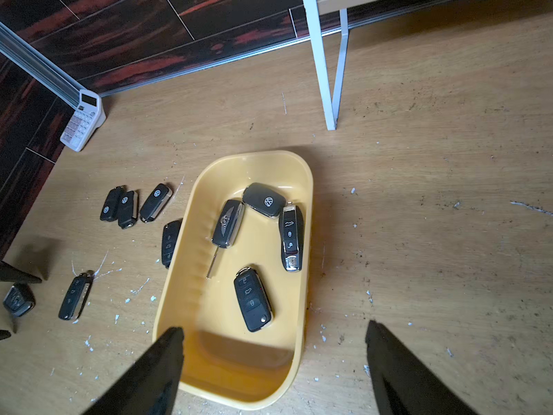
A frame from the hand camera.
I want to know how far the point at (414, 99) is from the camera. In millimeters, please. 335 mm.
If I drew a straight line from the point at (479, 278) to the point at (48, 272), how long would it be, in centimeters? 68.4 cm.
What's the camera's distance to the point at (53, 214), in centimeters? 51.7 cm.
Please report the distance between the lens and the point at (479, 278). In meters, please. 0.234 m.
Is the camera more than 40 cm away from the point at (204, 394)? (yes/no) No.
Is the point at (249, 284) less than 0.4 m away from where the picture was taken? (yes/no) Yes.
